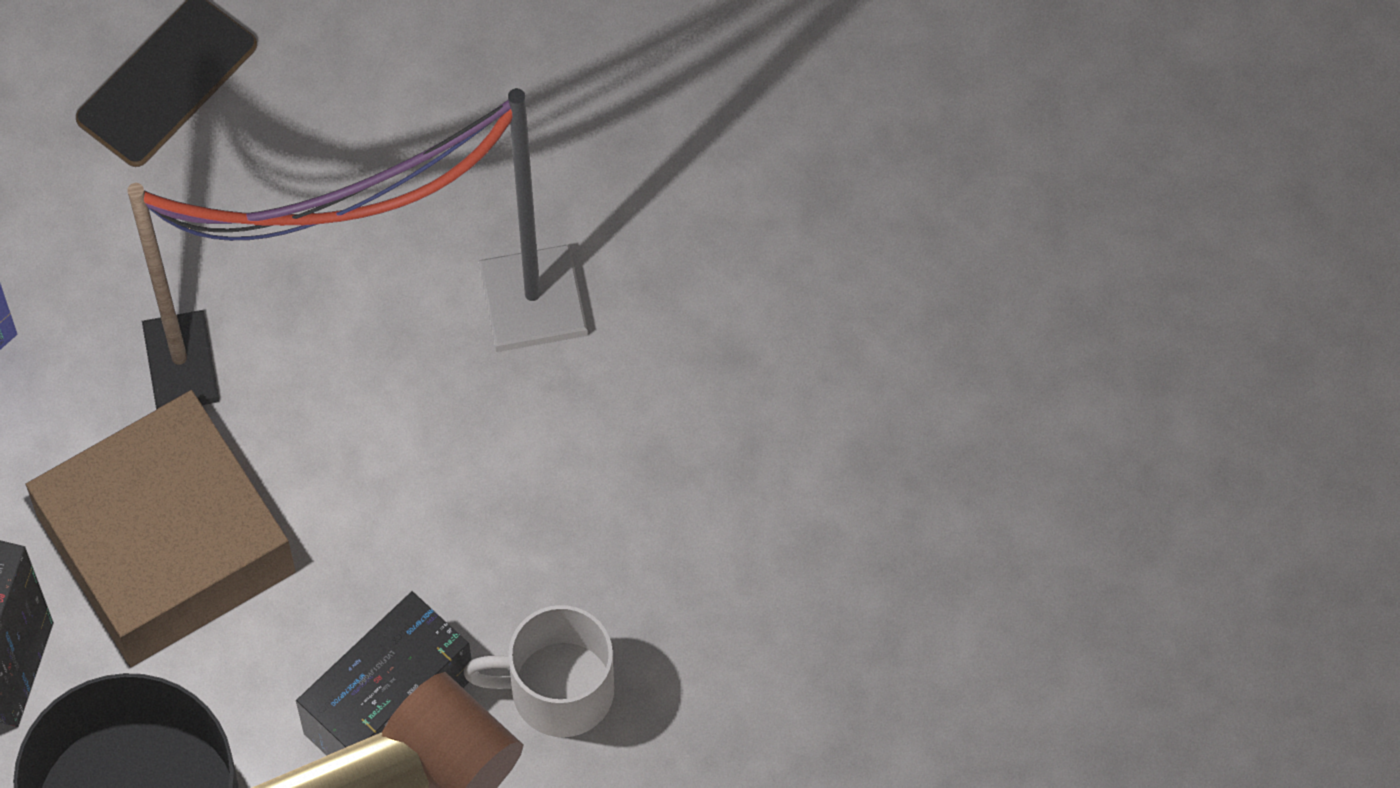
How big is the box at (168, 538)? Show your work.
Physical span ≈ 16.9 cm
Endpoints: (109, 436), (214, 618)
Span in the image = √((214 - 109)² + (618 - 436)²) = 210 px
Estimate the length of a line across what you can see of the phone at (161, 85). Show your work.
Physical span ≈ 15.8 cm
Endpoints: (103, 145), (229, 17)
Span in the image = √((229 - 103)² + (145 - 17)²) = 180 px
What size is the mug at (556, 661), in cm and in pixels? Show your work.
Physical span ≈ 9.6 cm
Endpoints: (519, 713), (590, 615)
Span in the image = √((590 - 519)² + (713 - 615)²) = 121 px
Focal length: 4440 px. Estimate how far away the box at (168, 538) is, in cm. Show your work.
Depth = focal length × physical span / span in the image = 4440 × 16.9 / 210 = 357.3 cm
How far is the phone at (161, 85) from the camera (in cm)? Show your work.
Depth = focal length × physical span / span in the image = 4440 × 15.8 / 180 = 389.7 cm
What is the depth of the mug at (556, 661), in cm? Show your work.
Depth = focal length × physical span / span in the image = 4440 × 9.6 / 121 = 352.3 cm
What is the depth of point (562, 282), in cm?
368.1
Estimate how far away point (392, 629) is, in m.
3.486
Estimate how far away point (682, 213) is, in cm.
372.3
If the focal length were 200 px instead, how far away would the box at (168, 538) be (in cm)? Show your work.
Depth = focal length × physical span / span in the image = 200 × 16.9 / 210 = 16.1 cm
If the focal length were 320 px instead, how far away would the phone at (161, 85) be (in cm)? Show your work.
Depth = focal length × physical span / span in the image = 320 × 15.8 / 180 = 28.1 cm
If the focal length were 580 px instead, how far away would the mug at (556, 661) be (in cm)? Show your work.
Depth = focal length × physical span / span in the image = 580 × 9.6 / 121 = 46.0 cm
